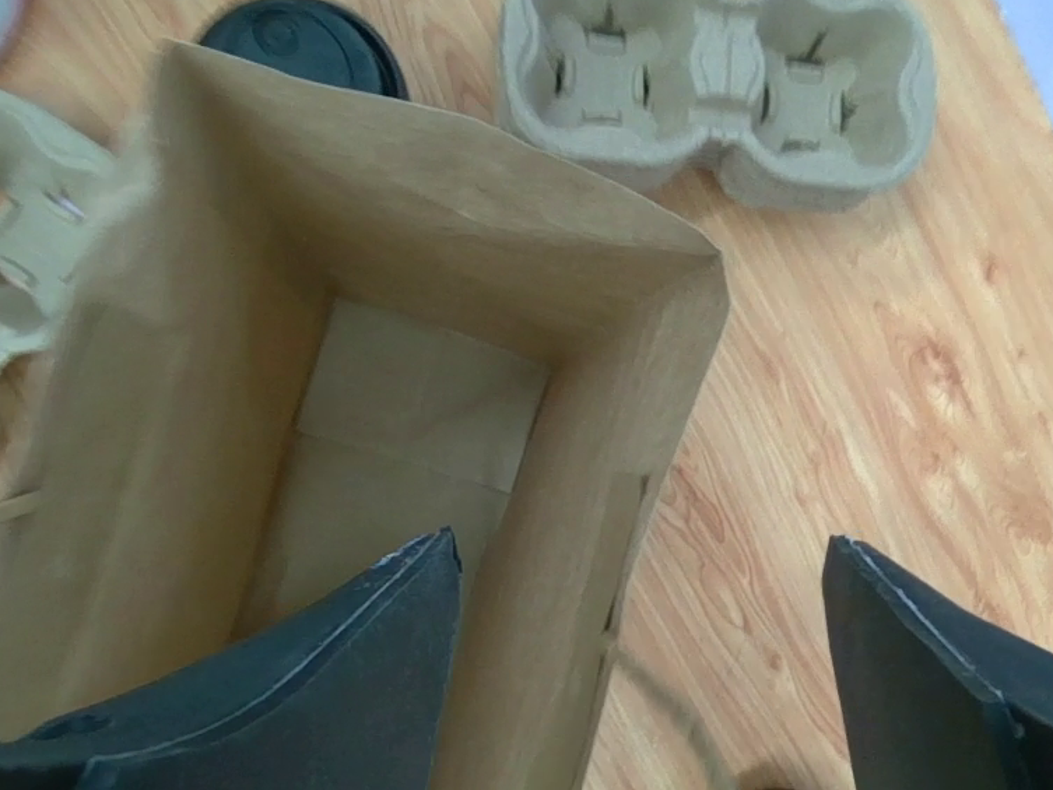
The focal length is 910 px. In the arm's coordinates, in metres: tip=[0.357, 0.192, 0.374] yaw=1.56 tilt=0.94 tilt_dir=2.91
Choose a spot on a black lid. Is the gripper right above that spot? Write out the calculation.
Black lid: pixel (291, 32)
Where the gripper would land: (457, 502)
Error right in the picture ≈ -0.076 m
Error up in the picture ≈ 0.196 m
Picture right, in the arm's axes = (cos(yaw), sin(yaw)) = (cos(1.56), sin(1.56)) = (0.011, 1.000)
Picture up, in the arm's axes = (-sin(yaw), cos(yaw)) = (-1.000, 0.011)
Move = error right · picture right + error up · picture up = -0.076 · (0.011, 1.000) + 0.196 · (-1.000, 0.011) = (-0.197, -0.074) m
New position = tip + move = (0.357, 0.192) + (-0.197, -0.074) = (0.160, 0.118) m
Length of the move = √((-0.197)² + (-0.074)²) = 0.210 m
Lined up (within 0.02 m)? 0.210 ≥ 0.02, so no
